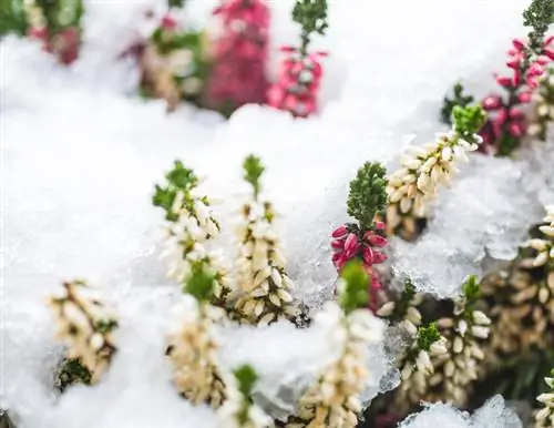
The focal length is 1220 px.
Before I pick it up, is the red heather flower near [362, 252] wider than 2 inches? Answer yes or no. Answer: no
Longest visible extent of the green leaf near [367, 194]? Answer: ~0.7 inches
What's the distance to the red heather flower near [362, 252] from the camera position? Answer: ~14.2 inches
Estimate the actual length of the red heather flower near [362, 252]. Answer: ~1.0 inches
Judging by the image, how wide do you think the green leaf near [367, 194] is? Answer: ~0.4 inches
